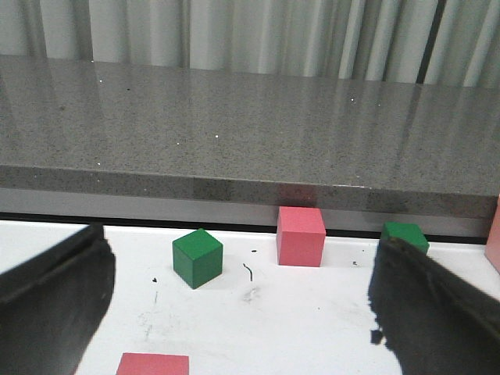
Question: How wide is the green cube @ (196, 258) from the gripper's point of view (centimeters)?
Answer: roughly 7.6 cm

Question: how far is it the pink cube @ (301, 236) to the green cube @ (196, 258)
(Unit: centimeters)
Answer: That's roughly 14.6 cm.

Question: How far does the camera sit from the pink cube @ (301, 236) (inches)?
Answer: The camera is 20.6 in from the pink cube @ (301, 236).

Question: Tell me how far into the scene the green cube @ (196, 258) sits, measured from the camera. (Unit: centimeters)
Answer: The depth is 47.9 cm.

